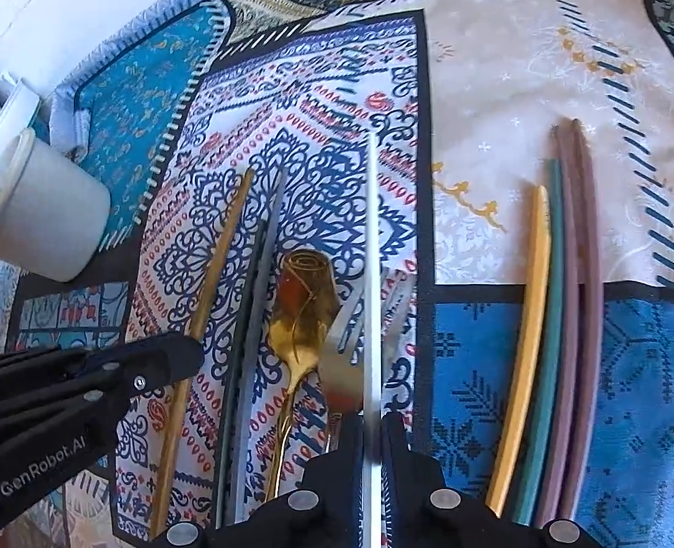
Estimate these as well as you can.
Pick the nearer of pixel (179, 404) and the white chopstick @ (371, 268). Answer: The white chopstick @ (371, 268)
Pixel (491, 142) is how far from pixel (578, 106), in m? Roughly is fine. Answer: 0.05 m
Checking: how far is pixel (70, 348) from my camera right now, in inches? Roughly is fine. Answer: 6 in
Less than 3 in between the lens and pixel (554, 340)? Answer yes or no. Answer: No
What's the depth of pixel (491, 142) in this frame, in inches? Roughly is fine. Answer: 6 in
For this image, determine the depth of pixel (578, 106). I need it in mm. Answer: 147 mm
